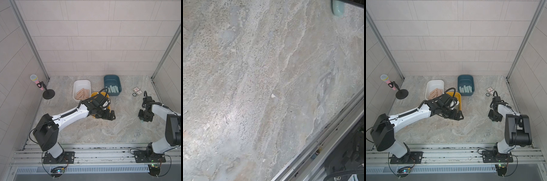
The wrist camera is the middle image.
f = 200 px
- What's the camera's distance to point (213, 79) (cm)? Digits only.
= 20.6
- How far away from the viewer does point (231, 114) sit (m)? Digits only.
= 0.226
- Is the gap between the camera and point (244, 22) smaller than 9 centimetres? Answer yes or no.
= No
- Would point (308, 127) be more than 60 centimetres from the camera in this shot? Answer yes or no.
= No
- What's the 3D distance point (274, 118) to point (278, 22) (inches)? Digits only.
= 4.6
